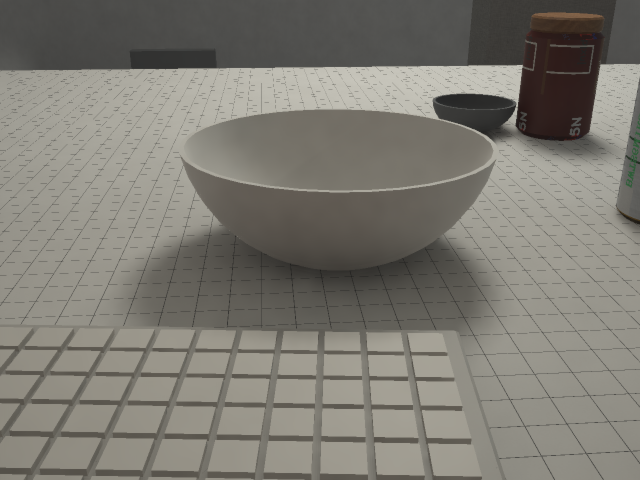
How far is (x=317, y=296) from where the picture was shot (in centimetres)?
37.7

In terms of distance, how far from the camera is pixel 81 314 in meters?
0.358

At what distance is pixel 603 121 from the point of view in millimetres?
777

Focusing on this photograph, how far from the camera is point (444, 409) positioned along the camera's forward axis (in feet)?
0.850

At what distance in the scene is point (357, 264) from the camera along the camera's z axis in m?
0.383

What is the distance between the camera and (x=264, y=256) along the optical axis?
1.401 ft

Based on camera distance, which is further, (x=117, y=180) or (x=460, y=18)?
(x=460, y=18)

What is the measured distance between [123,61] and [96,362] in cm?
442.9

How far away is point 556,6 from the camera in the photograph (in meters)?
3.215

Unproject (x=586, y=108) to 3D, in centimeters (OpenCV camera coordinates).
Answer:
(27.2, -13.4, 68.3)

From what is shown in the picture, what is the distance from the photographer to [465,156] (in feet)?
1.477

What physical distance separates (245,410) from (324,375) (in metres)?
0.038

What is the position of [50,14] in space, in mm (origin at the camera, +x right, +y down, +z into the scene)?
(-1792, -1499, 4452)

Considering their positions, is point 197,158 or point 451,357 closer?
point 451,357

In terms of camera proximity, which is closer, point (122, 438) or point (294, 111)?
point (122, 438)

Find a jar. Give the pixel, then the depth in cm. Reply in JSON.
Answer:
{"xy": [560, 75], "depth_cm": 66.5}

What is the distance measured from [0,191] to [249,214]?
291mm
